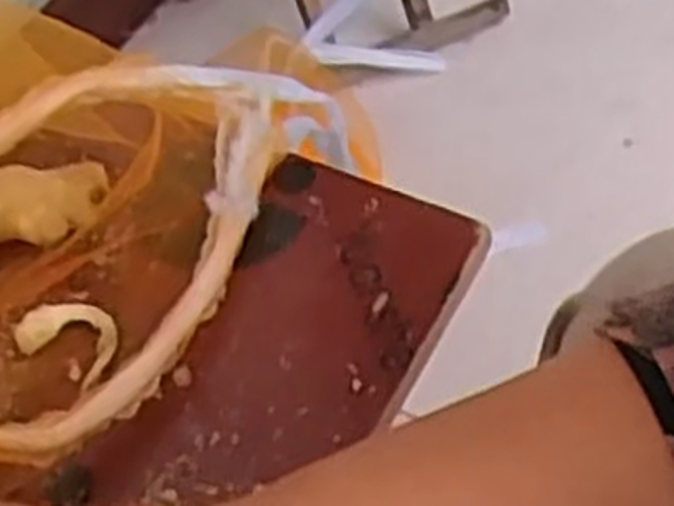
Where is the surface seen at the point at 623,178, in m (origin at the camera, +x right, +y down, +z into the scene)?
(0.265, -0.069, 1.091)

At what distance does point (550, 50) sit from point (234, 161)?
2.639 ft

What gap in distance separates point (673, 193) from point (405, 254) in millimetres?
688

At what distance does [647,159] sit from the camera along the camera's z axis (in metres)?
1.094

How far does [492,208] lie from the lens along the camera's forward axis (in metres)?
1.085

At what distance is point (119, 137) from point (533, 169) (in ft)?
2.238

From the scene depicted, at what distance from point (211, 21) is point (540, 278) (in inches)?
19.47

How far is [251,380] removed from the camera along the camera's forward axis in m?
0.424

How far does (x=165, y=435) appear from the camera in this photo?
0.419 meters

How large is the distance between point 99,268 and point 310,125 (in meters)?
0.117

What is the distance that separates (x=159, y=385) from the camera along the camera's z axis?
1.400 feet

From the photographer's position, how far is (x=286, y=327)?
43.8cm

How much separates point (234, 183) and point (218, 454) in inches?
4.00

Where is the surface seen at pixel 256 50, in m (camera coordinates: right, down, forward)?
(-0.075, -0.189, 1.123)

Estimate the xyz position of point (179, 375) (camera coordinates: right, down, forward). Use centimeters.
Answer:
(-5.5, 4.3, 42.9)

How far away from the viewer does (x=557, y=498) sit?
1.044ft

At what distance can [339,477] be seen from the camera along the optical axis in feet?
1.050

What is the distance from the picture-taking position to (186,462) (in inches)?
16.09
